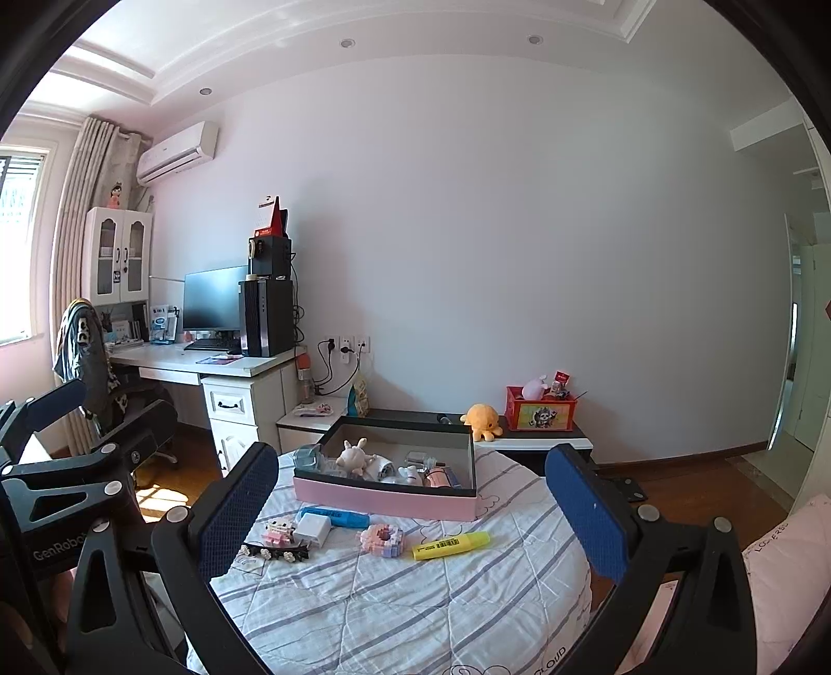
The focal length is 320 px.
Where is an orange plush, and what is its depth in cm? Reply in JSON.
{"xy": [483, 421], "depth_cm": 138.0}
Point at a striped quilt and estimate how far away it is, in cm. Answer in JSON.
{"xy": [416, 613], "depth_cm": 26.1}
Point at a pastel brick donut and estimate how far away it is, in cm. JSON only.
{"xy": [383, 540], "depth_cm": 35.9}
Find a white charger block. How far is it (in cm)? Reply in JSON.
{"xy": [315, 527], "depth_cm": 37.5}
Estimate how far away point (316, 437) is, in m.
1.389
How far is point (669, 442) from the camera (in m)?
1.568
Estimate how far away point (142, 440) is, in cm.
9.3
